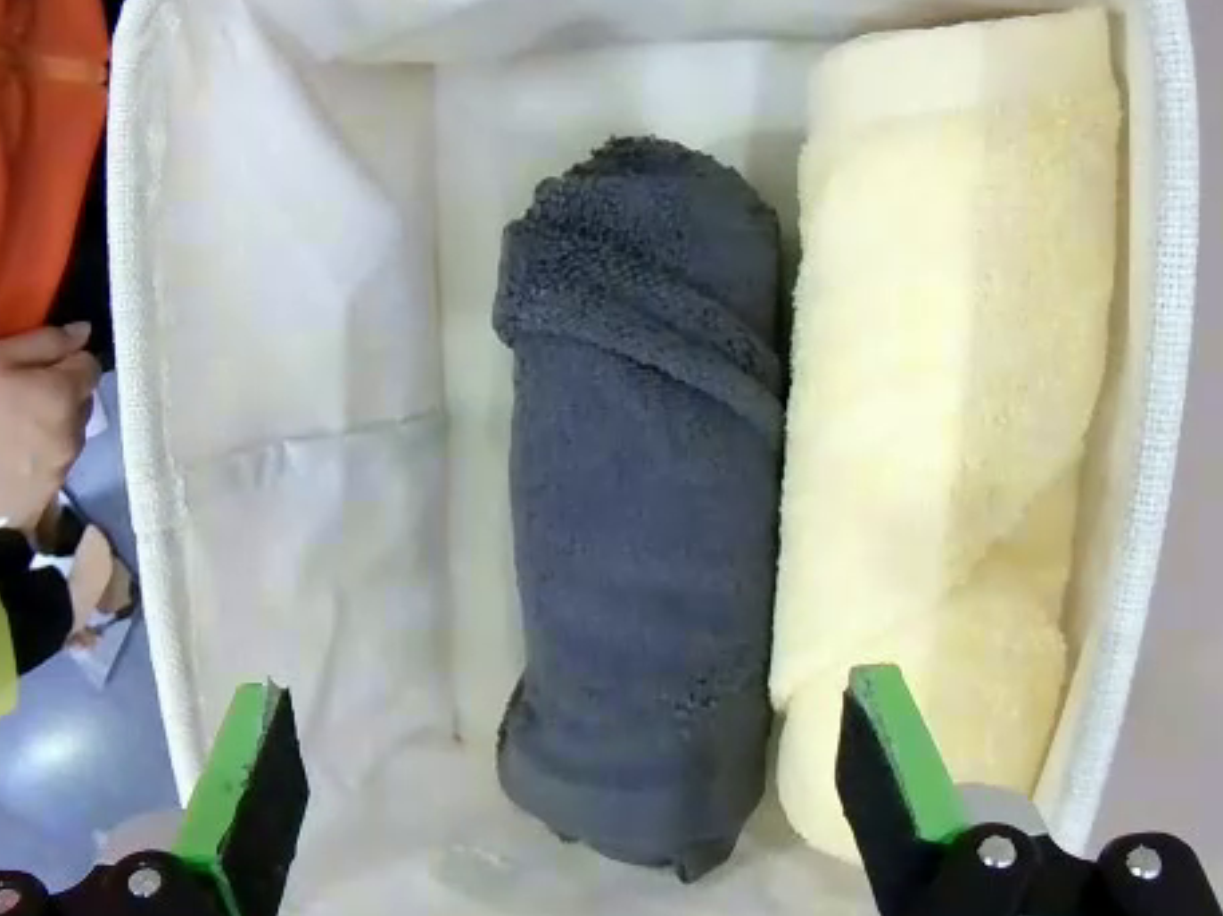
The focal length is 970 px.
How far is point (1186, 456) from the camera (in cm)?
24.4
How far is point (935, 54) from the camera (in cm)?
18.8
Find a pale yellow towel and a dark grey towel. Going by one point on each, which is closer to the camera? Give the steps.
Pale yellow towel: pixel (943, 440), depth ≈ 20.3 cm
Dark grey towel: pixel (635, 496), depth ≈ 24.4 cm
Compare the depths: 20.3 < 24.4
Closer to the camera: pale yellow towel
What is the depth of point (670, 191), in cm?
22.9
